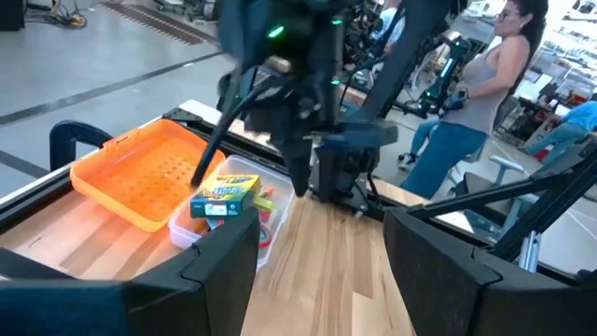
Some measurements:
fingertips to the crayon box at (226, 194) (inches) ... 13.1
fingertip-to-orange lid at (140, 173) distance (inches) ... 17.3
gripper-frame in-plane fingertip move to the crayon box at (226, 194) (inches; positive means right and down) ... [-4.5, 4.7]
